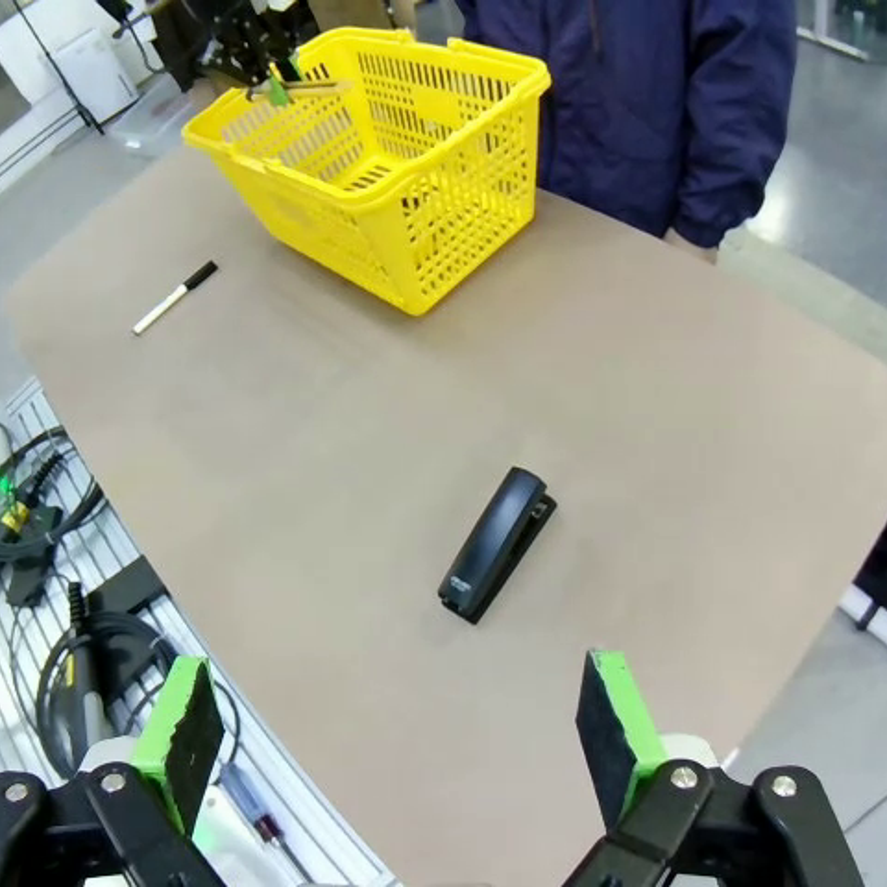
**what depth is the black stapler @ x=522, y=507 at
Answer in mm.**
483 mm

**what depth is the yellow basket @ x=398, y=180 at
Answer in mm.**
502 mm

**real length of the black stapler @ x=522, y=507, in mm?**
114 mm

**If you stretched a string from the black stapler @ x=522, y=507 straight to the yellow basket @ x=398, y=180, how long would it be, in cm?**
27.3 cm

